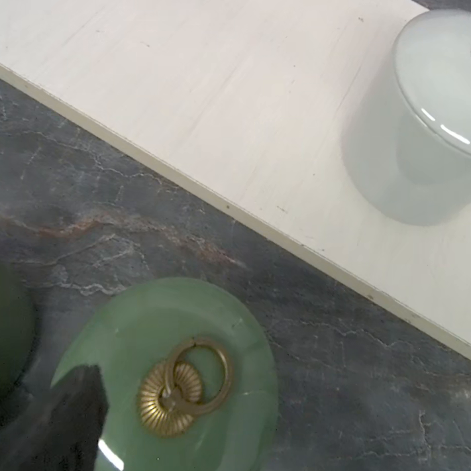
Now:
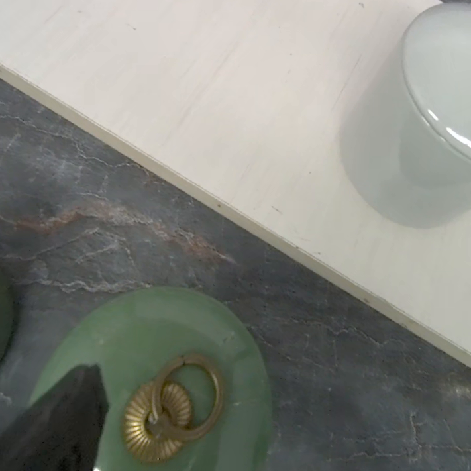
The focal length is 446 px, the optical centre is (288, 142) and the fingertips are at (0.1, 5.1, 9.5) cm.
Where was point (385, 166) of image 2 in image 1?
[385, 166]
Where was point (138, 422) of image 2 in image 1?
[153, 398]
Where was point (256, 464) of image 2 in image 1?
[262, 449]
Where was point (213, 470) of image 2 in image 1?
[222, 454]
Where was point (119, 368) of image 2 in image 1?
[131, 356]
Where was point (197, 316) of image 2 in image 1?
[207, 304]
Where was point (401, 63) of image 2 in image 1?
[393, 65]
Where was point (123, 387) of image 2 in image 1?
[136, 372]
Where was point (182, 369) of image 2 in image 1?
[192, 349]
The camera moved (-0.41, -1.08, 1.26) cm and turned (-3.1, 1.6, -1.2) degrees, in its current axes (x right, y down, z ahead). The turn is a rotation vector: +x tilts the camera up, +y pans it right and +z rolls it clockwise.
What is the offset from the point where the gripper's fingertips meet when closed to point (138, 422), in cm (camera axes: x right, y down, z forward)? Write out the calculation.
In image 1: (153, 398)
Lens distortion: small
Corrected for the turn = (153, 398) rotated by (3.1, -1.6, 1.2) degrees = (138, 366)
Parallax in y = 366 − 422 = -56 px
Pixels from centre = 366 − 142 = 224 px
Depth = (focal length × move down − pixels from centre × move ahead) / parallax = (446 × (-1.08) − 224 × 1.26) / (-56) = (-481.68 − 282.24) / (-56) = -763.92 / (-56) = 13.6 cm
Right of the camera ≈ -4.6 cm
Down from the camera ≈ 8.0 cm
From the fingertips = (right, down, depth) − fingertips = (-4.6, 8.0, 13.6) − (0.1, 5.1, 9.5) = (-4.7, 2.9, 4.1) cm
Between the fingers? no
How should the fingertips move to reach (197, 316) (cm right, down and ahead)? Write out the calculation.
In image 1: (207, 304)
Lens distortion: small
Corrected for the turn = (207, 304) rotated by (3.1, -1.6, 1.2) degrees = (193, 276)
Parallax in y = 276 − 316 = -40 px
Pixels from centre = 276 − 142 = 134 px
Depth = (focal length × move down − pixels from centre × move ahead) / parallax = (446 × (-1.08) − 134 × 1.26) / (-40) = (-481.68 − 168.84) / (-40) = -650.52 / (-40) = 16.3 cm
Right of the camera ≈ -3.3 cm
Down from the camera ≈ 6.0 cm
From the fingertips = (right, down, depth) − fingertips = (-3.3, 6.0, 16.3) − (0.1, 5.1, 9.5) = (-3.4, 0.9, 6.8) cm
Between the fingers? no
